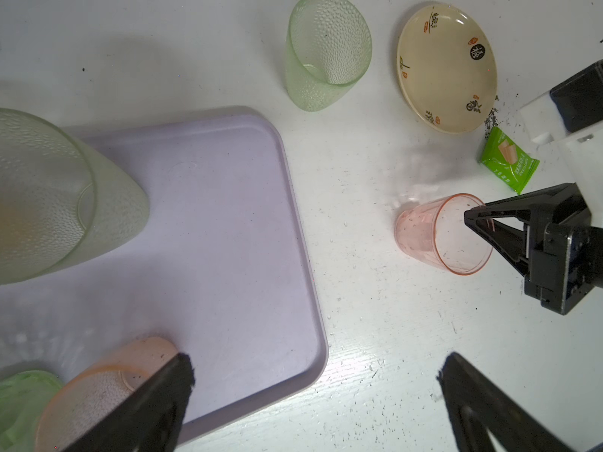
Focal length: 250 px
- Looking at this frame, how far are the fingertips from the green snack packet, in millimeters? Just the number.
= 373
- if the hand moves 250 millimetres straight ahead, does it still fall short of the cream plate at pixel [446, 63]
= yes
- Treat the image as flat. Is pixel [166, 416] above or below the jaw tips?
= below
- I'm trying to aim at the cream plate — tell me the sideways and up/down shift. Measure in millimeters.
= right: 176 and up: 110
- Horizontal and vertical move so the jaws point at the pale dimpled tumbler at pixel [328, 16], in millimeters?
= right: 15 and up: 138
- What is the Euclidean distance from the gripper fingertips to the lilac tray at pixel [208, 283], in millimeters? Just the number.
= 187
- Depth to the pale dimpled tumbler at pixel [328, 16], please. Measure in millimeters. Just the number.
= 228
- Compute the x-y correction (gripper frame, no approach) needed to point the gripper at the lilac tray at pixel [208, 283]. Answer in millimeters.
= left: 103 and down: 76
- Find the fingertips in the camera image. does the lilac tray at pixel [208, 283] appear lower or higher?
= higher
